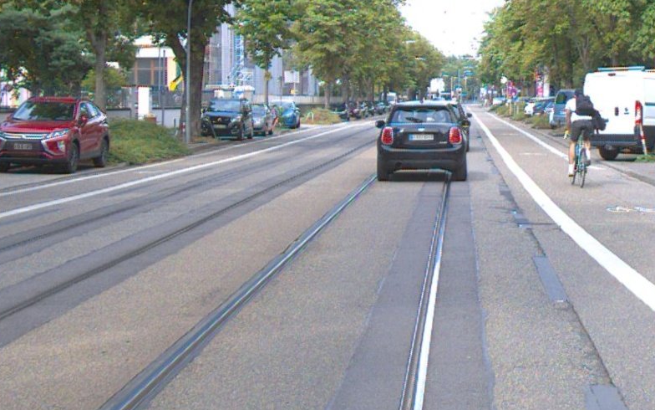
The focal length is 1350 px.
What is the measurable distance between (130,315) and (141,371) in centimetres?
211

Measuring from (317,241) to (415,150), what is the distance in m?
9.78

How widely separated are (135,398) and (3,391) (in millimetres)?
809

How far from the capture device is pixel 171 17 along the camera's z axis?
1891 inches

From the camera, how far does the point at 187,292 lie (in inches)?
435

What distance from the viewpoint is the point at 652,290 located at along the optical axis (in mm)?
10828

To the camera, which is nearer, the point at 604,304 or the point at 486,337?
the point at 486,337

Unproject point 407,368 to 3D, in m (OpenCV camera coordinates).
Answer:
(0.46, 0.90, 7.87)

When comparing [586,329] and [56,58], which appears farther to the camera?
[56,58]

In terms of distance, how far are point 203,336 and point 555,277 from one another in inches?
154

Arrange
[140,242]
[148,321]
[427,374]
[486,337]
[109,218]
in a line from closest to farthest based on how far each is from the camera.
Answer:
[427,374], [486,337], [148,321], [140,242], [109,218]

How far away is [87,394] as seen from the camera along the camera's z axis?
7.31 metres

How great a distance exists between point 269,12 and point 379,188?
43.0 meters

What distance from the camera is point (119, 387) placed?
753 cm

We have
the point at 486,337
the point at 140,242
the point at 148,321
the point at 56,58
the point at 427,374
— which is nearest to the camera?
the point at 427,374

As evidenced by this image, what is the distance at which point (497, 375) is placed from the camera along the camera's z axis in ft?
25.2

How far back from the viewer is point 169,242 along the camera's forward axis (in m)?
15.1

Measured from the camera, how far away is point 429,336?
29.6 feet

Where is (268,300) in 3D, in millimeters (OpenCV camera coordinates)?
(-448, 696, 10542)

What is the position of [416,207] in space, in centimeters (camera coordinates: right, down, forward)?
(126, 4, 1902)

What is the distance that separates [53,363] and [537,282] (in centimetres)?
459

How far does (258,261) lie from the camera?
13090 mm

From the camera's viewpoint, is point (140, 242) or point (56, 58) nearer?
point (140, 242)
